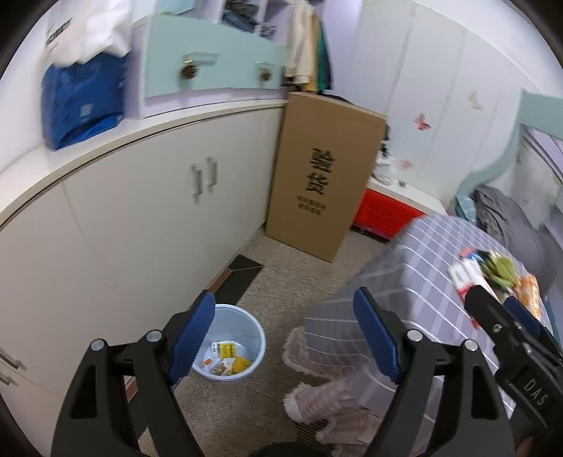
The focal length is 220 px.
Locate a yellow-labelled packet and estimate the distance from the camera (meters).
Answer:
[227, 348], 0.724 meters

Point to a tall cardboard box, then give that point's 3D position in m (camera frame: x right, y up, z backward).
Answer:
[324, 169], at (0.188, 0.297, -0.942)

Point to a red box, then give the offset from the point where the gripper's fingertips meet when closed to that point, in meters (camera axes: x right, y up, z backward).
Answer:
[384,214], offset (0.662, 0.164, -1.176)

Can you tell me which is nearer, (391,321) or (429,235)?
(391,321)

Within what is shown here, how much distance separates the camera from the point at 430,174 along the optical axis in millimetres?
1316

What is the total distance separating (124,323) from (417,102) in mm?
1911

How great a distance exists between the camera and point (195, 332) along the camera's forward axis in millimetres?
85

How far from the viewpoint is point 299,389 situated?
40.2 cm

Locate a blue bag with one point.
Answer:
[81,102]

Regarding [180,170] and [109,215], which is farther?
[180,170]

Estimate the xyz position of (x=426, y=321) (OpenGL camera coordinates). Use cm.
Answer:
(15.6, -9.5, -18.3)

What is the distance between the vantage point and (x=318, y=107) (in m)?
0.784

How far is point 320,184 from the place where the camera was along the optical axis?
99.3cm

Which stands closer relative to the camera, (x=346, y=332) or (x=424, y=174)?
(x=346, y=332)

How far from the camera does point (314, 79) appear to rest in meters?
0.903

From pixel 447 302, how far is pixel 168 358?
0.293 metres

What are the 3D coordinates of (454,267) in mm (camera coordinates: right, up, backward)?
(255, -49, -245)

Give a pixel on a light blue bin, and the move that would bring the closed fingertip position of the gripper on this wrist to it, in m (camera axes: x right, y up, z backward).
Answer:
[243, 320], offset (-0.128, -0.242, -0.523)

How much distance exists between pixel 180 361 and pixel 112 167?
40.6 cm

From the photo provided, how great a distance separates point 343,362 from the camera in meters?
0.357

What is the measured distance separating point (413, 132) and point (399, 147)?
0.552ft

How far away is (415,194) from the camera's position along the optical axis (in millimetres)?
1302
